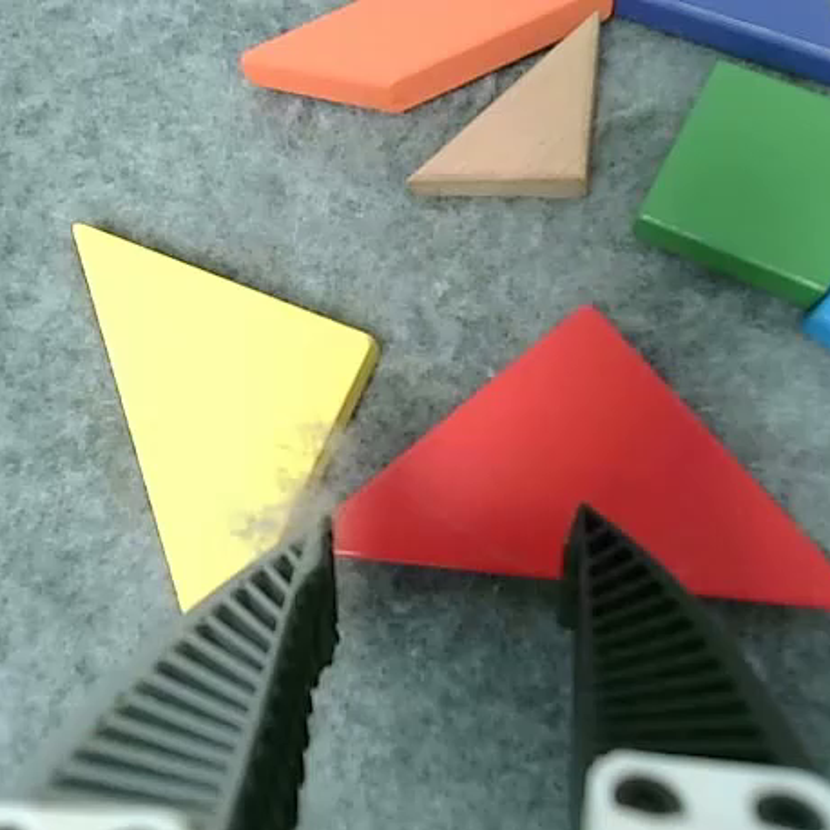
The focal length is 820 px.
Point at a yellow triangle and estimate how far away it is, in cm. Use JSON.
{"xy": [221, 408], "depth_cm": 13.9}
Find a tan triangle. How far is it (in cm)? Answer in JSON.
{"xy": [526, 136], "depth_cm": 14.5}
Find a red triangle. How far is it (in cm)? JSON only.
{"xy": [580, 461], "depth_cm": 13.1}
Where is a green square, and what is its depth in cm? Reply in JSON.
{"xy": [767, 180], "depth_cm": 13.2}
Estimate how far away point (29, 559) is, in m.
0.141
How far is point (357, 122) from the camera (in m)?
0.154
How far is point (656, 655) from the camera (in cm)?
9.2
